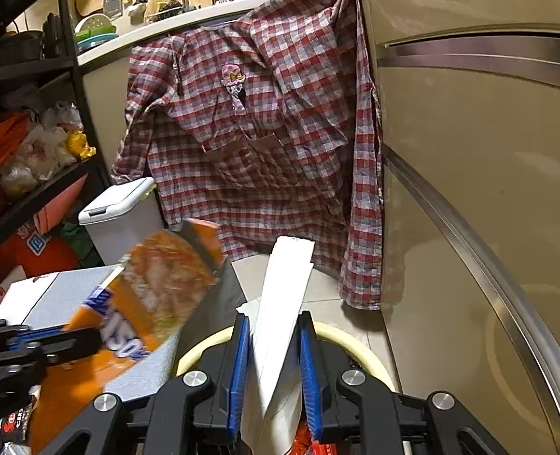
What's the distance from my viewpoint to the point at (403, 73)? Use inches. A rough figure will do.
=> 13 in.
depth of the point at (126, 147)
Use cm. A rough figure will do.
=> 82 cm.
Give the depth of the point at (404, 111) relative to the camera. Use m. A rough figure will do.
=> 0.36 m.
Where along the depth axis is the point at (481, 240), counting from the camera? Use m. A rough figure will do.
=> 0.21 m.
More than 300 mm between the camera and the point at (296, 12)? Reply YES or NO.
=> YES.
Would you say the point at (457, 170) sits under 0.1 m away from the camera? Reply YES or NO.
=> NO.
